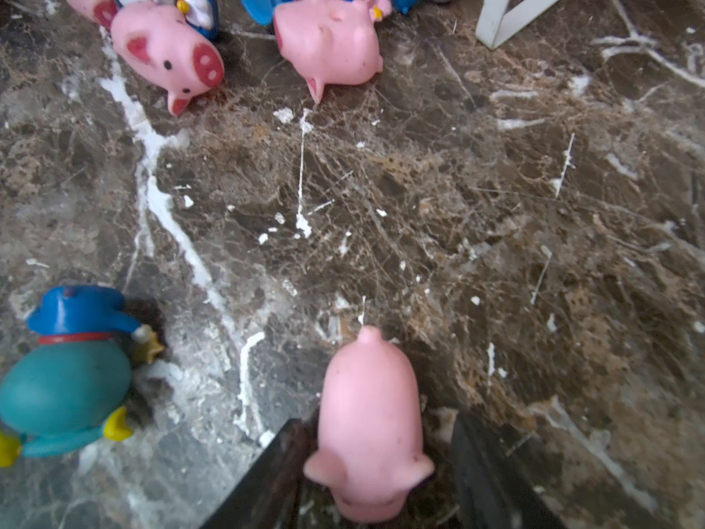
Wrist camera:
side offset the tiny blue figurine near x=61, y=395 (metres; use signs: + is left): 0.094
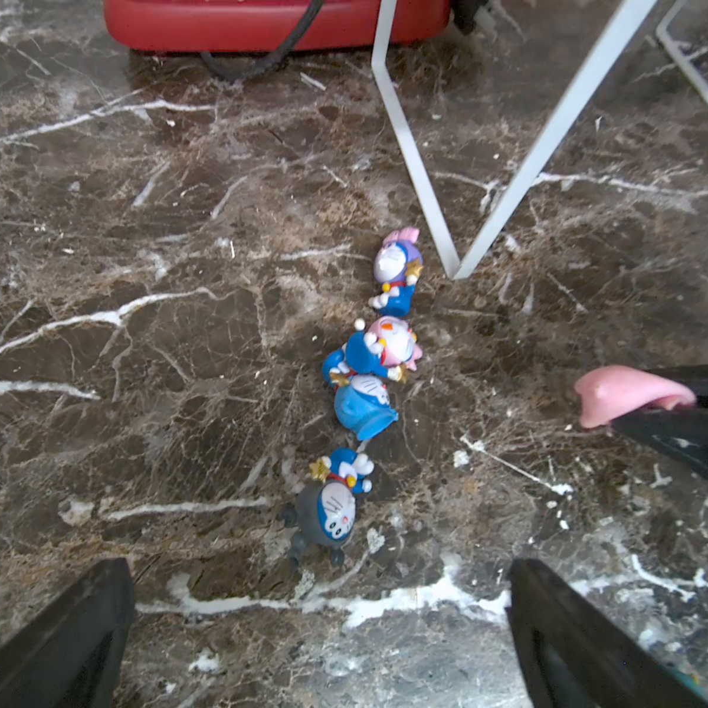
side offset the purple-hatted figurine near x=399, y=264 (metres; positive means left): -0.048
